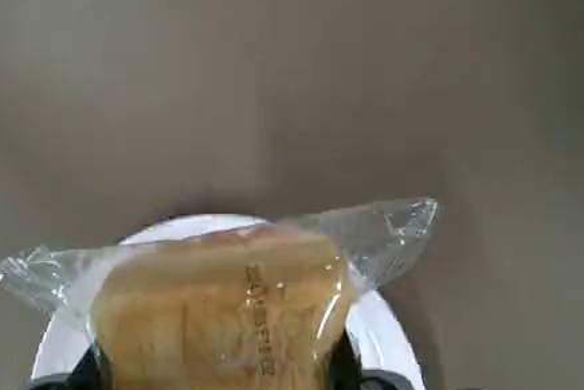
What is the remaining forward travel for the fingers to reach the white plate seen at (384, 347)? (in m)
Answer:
Close to 0.066 m.
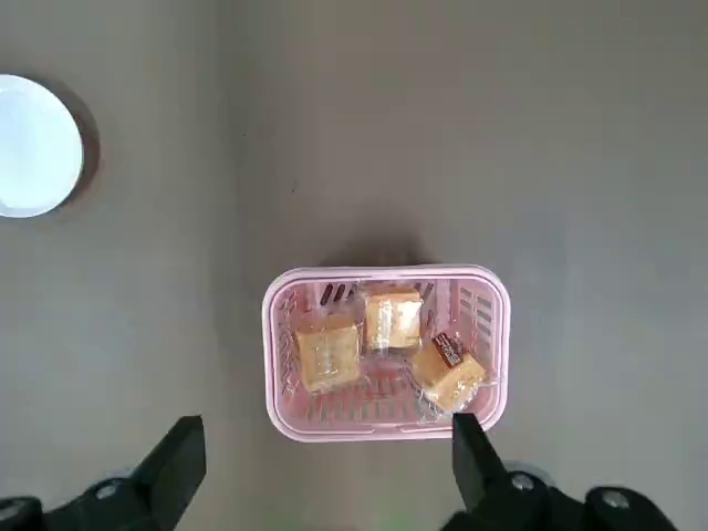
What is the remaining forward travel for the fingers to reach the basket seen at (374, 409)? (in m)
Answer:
Close to 0.363 m.
